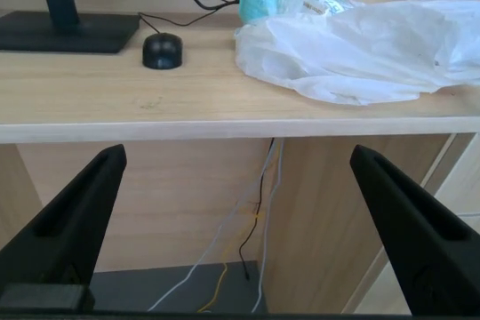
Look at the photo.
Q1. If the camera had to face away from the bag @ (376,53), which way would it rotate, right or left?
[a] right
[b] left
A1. [b]

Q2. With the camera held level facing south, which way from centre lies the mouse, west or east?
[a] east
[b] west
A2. [a]

